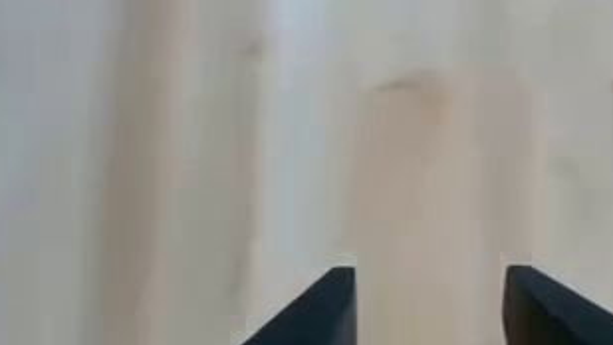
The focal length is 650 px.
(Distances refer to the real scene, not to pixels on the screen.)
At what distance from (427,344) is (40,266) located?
0.553ft

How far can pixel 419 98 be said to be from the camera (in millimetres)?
316

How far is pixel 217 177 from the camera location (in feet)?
0.991

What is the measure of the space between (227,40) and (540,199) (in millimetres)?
170

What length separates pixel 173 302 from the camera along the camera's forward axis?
0.283m

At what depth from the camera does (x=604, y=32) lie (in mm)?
329

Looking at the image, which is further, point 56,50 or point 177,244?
point 56,50

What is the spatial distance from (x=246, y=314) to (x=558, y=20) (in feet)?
0.716

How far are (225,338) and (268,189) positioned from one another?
6.9cm

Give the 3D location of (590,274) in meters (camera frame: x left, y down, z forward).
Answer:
(-0.133, 0.048, 0.288)

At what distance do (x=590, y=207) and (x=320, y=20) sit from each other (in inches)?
6.38

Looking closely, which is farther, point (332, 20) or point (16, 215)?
point (332, 20)

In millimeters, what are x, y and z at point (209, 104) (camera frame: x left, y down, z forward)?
(44, -32, 313)

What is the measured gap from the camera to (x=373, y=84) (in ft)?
1.042

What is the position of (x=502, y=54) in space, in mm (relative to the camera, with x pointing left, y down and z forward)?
(-101, -61, 324)

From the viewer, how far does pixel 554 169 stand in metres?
0.304

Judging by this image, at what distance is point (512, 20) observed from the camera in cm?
33.1

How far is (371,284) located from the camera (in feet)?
0.935

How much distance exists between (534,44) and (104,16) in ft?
0.704

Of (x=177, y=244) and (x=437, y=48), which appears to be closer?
(x=177, y=244)

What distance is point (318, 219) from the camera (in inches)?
11.66
